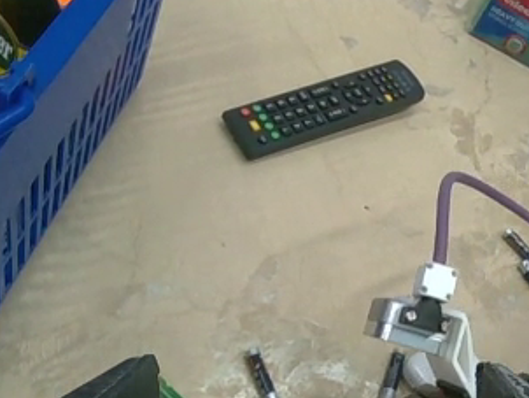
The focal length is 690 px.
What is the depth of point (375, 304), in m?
0.385
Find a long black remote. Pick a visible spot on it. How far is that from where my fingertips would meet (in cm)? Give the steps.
Where the fingertips would meet: pixel (314, 373), depth ≈ 14.8 cm
Long black remote: pixel (321, 109), depth ≈ 57.3 cm
Ahead = object depth − fingertip depth = 57.3 − 14.8 = 42.5 cm
Right of the fingertips ≈ -1.8 cm
Down from the fingertips ≈ -15.0 cm
Straight-line distance = √(ahead² + right² + down²) = √(42.5² + (-1.8)² + (-15.0)²) = 45.1 cm
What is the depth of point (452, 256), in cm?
56.1
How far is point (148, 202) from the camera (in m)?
0.496
